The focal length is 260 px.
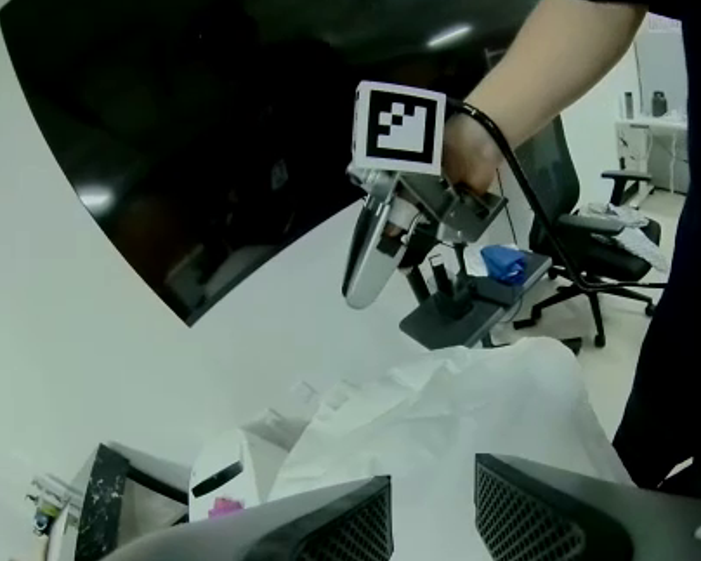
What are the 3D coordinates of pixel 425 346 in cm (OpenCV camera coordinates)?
(18.7, 16.6, 63.1)

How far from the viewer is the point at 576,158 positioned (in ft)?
4.033

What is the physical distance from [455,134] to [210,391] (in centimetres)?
109.8

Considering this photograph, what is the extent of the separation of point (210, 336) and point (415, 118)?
94.2cm

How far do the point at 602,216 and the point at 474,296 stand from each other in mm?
876

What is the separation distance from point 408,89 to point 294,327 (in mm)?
913

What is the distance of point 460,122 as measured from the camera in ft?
0.694

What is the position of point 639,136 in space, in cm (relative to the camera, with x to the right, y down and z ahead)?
(209.8, -133.3, 119.3)

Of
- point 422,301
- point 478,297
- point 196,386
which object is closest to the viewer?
point 478,297

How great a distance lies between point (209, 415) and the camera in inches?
37.71

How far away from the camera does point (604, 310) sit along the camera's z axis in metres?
0.935

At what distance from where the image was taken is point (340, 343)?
1080mm

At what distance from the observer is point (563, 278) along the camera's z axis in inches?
49.51

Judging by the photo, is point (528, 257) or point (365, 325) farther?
point (365, 325)

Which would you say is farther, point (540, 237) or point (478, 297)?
point (540, 237)

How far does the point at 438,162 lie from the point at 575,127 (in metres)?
1.836

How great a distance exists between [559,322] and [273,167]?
4.508 ft

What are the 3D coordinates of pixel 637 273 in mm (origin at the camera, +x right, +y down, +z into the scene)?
(998, -83, 587)

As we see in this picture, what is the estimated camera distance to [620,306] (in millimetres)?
893

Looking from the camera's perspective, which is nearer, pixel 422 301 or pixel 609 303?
pixel 422 301

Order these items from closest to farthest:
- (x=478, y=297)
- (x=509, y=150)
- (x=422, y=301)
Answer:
1. (x=509, y=150)
2. (x=478, y=297)
3. (x=422, y=301)

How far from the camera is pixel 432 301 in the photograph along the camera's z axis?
0.750 m

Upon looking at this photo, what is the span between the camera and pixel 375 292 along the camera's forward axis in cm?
25.0
